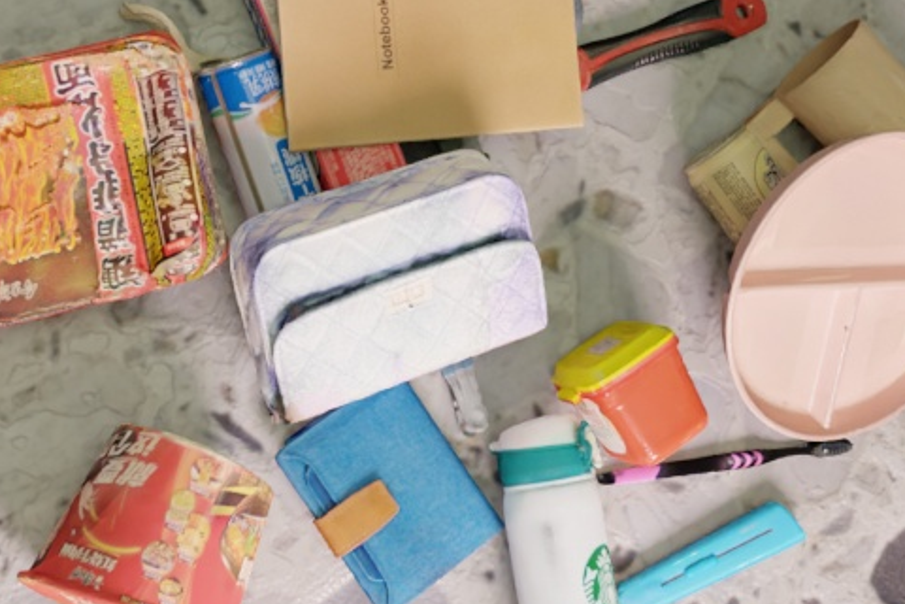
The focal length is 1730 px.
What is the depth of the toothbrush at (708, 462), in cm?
120.6
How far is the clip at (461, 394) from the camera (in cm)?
117.3
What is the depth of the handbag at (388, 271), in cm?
111.9
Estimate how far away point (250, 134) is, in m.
1.121
